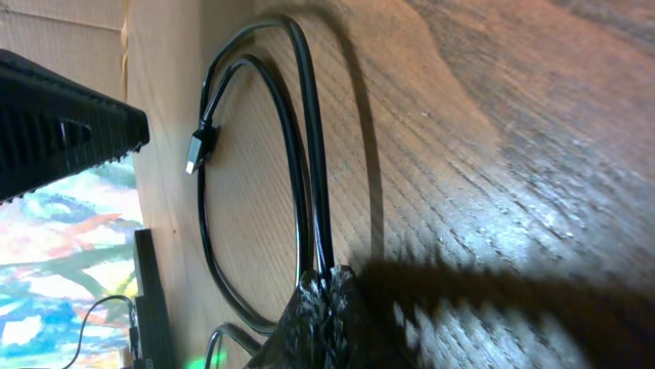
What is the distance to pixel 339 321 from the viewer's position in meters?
0.07

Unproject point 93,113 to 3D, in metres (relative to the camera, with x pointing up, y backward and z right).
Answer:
(0.028, -0.130, -0.091)

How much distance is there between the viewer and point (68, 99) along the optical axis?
0.13m

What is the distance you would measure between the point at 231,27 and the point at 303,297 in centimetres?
13.6

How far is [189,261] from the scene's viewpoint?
0.27 meters

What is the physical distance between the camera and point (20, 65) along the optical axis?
0.14m

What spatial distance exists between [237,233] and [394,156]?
11.4 centimetres

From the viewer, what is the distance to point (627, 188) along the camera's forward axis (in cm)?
4.4

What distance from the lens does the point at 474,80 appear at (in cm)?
6.0

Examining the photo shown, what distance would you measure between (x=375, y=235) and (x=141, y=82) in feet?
1.51

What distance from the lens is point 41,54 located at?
0.58m

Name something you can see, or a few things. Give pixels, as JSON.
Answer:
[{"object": "black cable", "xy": [311, 144]}]

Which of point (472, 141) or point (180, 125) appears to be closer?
point (472, 141)

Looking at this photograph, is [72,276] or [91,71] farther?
[72,276]

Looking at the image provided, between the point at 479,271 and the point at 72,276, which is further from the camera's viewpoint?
the point at 72,276

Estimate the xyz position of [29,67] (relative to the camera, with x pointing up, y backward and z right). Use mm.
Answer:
(48, -137, -123)

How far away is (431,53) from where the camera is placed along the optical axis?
0.221 ft

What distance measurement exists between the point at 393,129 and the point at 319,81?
34 mm
